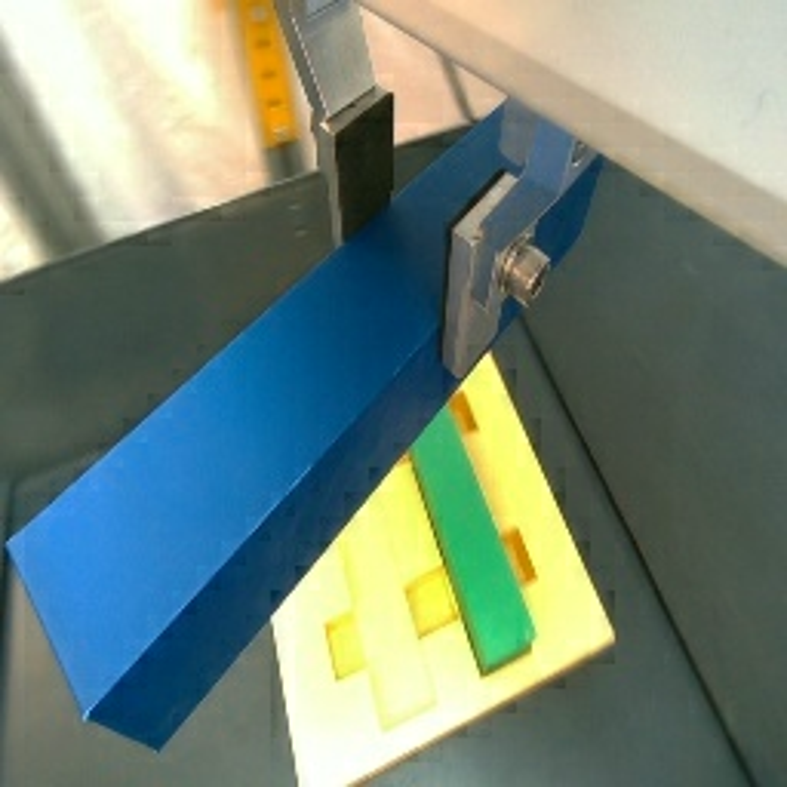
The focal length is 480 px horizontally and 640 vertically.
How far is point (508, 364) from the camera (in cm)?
50.1
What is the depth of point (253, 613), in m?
0.126
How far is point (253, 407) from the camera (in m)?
0.127
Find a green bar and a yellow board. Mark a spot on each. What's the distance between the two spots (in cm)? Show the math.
Green bar: pixel (499, 622), depth ≈ 32.0 cm
Yellow board: pixel (376, 656), depth ≈ 34.1 cm
Gap in the image plane ≈ 8.7 cm
Depth gap = 34.1 - 32.0 = 2.1 cm
Distance = √(gap in the image plane² + depth gap²) = √(8.7² + 2.1²) = 8.9 cm
